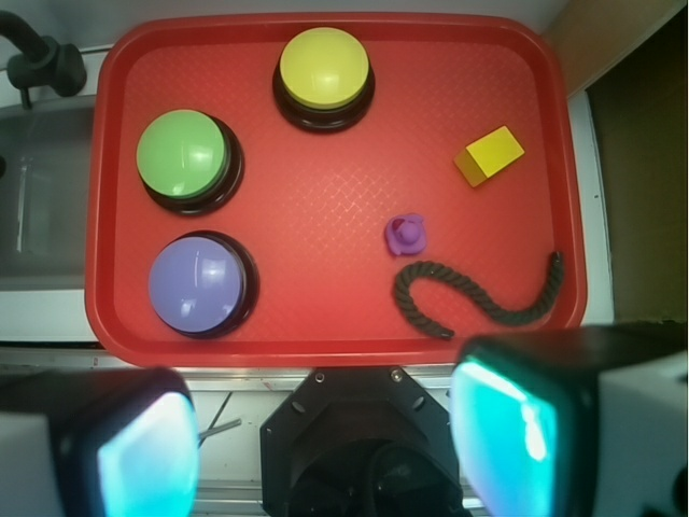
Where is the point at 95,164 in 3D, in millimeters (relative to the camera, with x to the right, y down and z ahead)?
(-194, -83, 286)

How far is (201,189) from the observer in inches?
10.73

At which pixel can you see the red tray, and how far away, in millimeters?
[324, 335], 287 millimeters

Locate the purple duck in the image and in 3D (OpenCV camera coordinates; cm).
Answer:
[408,233], at (6.4, -2.4, 28.0)

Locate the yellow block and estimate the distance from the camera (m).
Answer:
(490, 154), 0.288 m

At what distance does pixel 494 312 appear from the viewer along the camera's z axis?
285 millimetres

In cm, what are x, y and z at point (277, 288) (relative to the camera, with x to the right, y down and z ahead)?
(-4.1, 2.0, 29.1)

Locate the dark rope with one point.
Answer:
(474, 296)

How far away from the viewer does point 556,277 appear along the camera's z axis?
11.29 inches

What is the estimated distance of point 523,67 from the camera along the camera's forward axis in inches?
12.40

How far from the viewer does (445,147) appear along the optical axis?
1.005 ft

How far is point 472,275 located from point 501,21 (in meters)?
0.23

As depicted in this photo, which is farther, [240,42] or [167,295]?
[240,42]

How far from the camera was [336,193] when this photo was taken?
0.30m

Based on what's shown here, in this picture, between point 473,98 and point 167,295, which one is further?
point 473,98

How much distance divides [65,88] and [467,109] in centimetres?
36.7

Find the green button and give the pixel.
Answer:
(184, 156)

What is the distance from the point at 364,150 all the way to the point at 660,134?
9.34 inches

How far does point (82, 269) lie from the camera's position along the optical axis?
0.30 m

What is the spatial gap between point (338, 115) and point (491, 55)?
161 mm

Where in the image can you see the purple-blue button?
[199, 284]

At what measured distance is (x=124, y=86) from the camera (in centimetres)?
30.5
